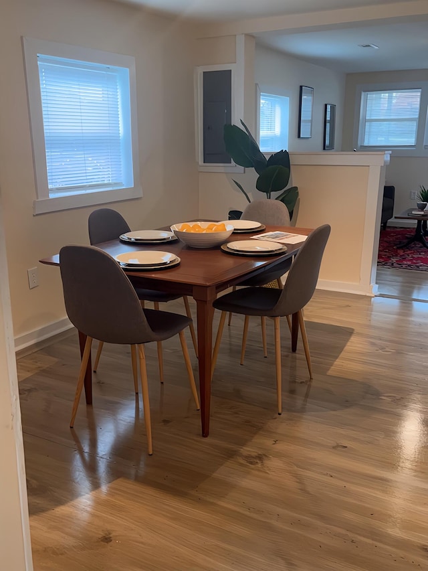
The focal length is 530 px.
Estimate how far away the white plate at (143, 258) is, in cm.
236.1
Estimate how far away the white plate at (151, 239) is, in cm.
276.6
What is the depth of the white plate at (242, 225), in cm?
305.9
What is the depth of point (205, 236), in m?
2.615
